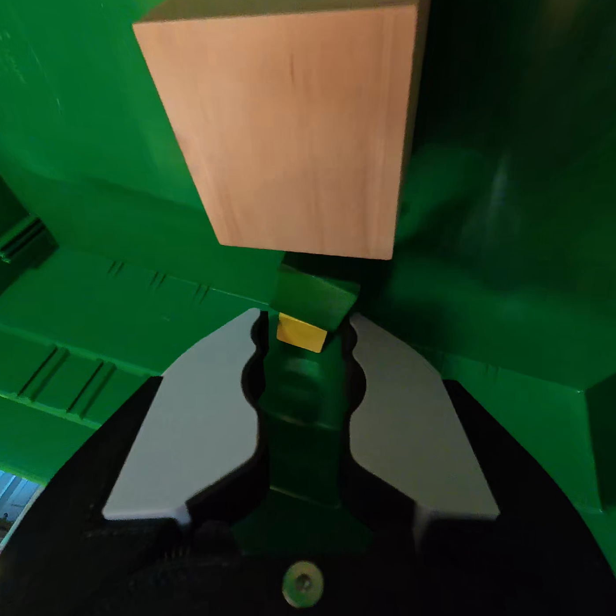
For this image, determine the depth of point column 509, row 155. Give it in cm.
It's about 9.0 cm away.
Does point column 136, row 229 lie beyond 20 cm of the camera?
No
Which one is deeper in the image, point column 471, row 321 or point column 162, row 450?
point column 471, row 321
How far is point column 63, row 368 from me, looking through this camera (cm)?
Around 15.2 cm.
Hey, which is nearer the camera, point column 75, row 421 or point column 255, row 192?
Point column 255, row 192 is nearer.
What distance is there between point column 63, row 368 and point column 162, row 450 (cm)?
Somewhere around 11.1 cm.
